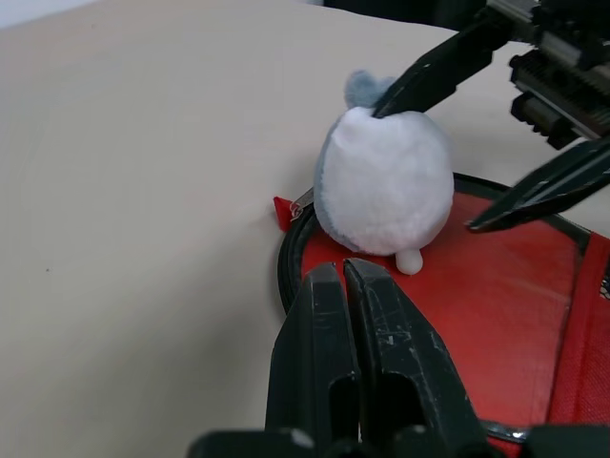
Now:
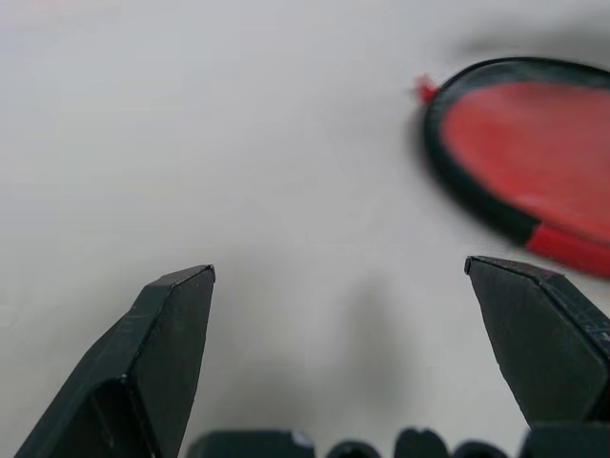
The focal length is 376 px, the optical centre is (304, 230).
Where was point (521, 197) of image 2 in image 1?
hidden
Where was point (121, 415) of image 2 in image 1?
on the gripper
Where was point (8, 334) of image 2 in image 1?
out of view
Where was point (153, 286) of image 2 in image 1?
on the gripper
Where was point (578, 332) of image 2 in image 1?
on the gripper
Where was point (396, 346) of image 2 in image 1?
out of view
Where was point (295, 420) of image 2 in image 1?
out of view
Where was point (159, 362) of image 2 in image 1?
on the gripper
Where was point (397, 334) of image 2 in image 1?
out of view
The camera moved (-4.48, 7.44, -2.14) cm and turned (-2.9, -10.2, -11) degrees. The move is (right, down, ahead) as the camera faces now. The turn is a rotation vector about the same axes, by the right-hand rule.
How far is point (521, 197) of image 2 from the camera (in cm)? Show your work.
Match in image 1: hidden, so can't triangulate
Estimated depth ≈ 18.8 cm
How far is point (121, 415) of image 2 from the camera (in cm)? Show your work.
Match in image 1: it moves with the camera, so can't triangulate
Estimated depth ≈ 5.9 cm
